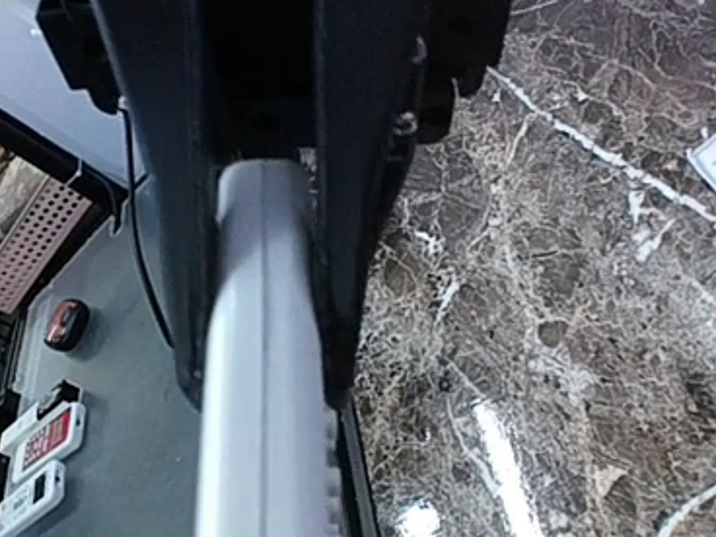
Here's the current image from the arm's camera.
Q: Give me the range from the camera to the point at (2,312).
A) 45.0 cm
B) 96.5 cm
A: B
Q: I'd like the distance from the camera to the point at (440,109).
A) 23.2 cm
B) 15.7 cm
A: B
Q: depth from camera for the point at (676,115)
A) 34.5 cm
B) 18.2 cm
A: A
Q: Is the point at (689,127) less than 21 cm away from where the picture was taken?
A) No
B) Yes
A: A
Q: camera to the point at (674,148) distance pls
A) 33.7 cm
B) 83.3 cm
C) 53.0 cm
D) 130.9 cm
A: A
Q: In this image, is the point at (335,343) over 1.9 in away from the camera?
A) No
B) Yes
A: B
